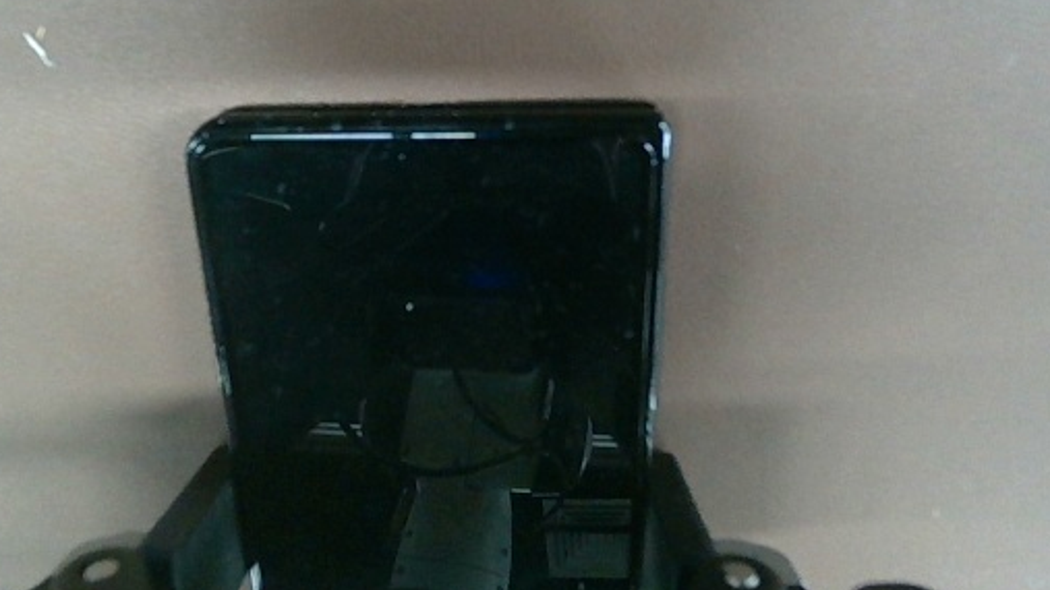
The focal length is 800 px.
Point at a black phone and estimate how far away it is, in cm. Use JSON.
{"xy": [431, 276], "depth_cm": 12.4}
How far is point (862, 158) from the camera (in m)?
0.13
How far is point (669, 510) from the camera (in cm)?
12.7
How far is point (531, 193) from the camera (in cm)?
11.9
